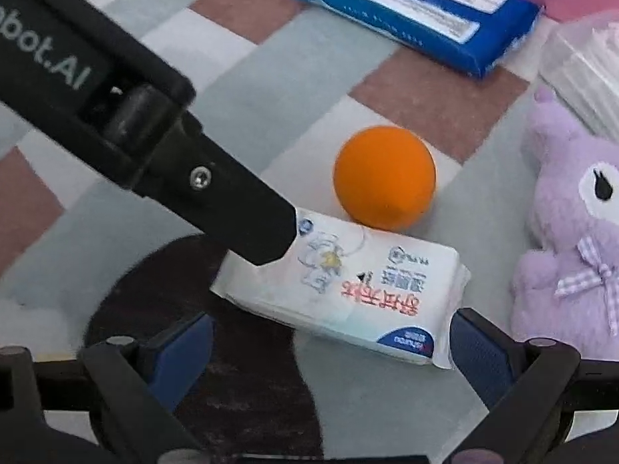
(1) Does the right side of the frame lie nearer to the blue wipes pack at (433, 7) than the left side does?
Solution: Yes
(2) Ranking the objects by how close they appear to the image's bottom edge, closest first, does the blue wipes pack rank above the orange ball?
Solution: No
